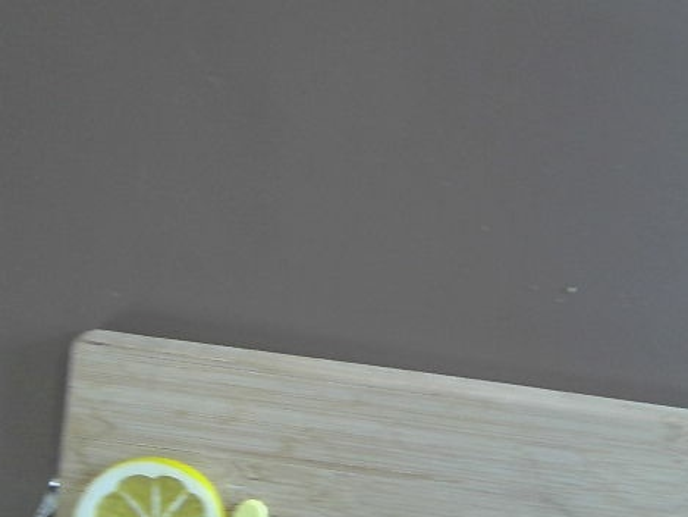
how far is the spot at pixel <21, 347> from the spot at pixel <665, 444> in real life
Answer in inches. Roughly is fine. 10 in.
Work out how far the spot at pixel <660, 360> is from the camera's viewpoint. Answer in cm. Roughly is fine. 28 cm.
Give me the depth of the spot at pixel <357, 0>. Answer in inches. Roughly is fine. 10 in.
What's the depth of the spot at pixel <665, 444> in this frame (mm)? 272 mm.
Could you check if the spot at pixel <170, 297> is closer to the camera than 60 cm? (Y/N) Y.
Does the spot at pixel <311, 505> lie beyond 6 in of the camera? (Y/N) Y.
